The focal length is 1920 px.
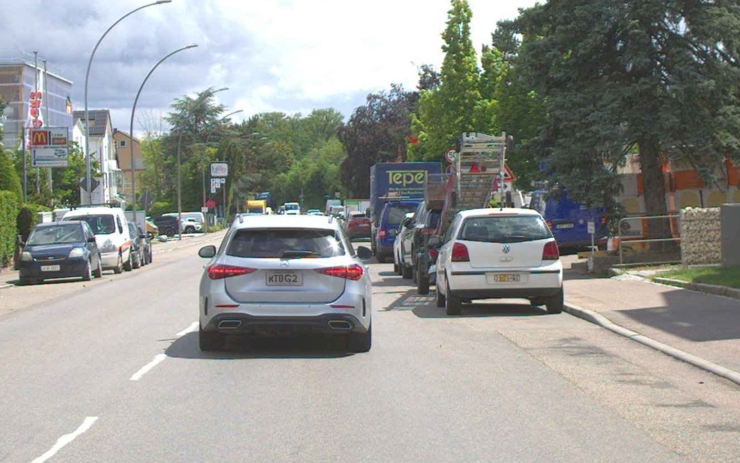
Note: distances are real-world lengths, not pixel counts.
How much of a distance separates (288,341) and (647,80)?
23.1 meters

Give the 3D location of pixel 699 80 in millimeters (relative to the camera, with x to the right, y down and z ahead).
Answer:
(7073, -3223, 41534)

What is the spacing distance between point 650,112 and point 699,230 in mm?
2956

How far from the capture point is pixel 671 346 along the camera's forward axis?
20.7 meters

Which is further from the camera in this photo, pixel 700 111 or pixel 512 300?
pixel 700 111

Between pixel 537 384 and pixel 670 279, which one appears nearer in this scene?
pixel 537 384

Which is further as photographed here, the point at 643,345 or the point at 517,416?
the point at 643,345

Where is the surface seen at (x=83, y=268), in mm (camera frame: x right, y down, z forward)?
(-6684, 854, 44712)

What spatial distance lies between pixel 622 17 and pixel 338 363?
2280 cm

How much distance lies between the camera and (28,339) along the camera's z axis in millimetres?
23533

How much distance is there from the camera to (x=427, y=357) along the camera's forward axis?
65.9ft

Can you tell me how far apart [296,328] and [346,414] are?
4374 millimetres

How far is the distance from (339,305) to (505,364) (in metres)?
1.73

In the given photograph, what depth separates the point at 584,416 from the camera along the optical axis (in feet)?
47.1

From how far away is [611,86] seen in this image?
41547 millimetres

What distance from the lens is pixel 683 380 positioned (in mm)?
17266

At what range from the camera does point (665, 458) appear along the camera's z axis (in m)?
11.8

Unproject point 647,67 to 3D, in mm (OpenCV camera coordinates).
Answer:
(5872, -3437, 40887)

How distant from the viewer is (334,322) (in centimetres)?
1895

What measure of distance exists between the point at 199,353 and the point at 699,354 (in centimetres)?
530

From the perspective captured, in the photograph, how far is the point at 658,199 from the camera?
43782mm

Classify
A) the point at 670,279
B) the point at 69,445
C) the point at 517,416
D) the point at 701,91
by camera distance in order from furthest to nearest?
the point at 701,91, the point at 670,279, the point at 517,416, the point at 69,445

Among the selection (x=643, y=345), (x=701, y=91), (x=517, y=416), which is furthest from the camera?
(x=701, y=91)
